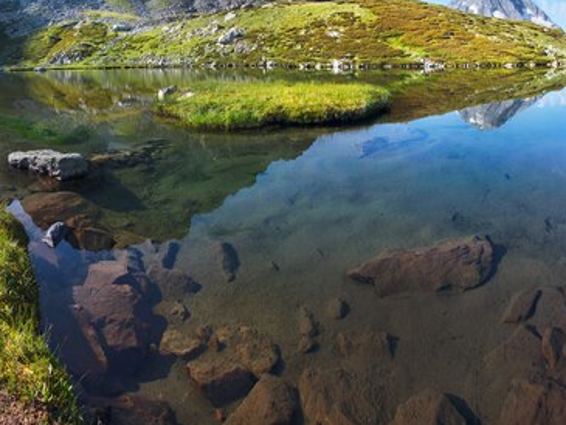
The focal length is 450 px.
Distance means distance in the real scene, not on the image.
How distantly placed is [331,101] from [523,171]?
18.9 meters

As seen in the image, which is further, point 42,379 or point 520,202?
point 520,202

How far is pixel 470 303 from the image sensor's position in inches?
492

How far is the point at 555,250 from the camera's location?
49.6 ft

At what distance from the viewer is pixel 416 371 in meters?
10.2

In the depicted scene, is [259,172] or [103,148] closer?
[259,172]

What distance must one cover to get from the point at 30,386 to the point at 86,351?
10.1 ft

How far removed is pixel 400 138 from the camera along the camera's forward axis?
106ft

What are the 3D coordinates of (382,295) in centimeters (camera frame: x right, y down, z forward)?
(289, 239, 1305)

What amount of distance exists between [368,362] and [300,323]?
220 centimetres

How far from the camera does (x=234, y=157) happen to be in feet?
94.3

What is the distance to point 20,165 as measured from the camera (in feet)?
83.6

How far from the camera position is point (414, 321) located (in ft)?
38.9

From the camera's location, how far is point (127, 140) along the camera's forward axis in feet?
110

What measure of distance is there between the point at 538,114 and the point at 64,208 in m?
41.0

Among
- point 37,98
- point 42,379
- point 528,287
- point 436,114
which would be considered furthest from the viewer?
point 37,98

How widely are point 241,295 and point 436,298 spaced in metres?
5.63

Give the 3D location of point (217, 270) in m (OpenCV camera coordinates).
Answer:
(-2.07, 1.87, 14.90)

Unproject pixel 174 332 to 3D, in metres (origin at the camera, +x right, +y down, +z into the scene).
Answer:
(-2.76, 3.07, 11.96)

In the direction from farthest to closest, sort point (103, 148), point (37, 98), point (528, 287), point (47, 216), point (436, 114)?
point (37, 98), point (436, 114), point (103, 148), point (47, 216), point (528, 287)

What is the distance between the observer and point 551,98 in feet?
166

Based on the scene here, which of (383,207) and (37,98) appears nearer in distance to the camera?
(383,207)

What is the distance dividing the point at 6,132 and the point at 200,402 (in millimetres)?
34907
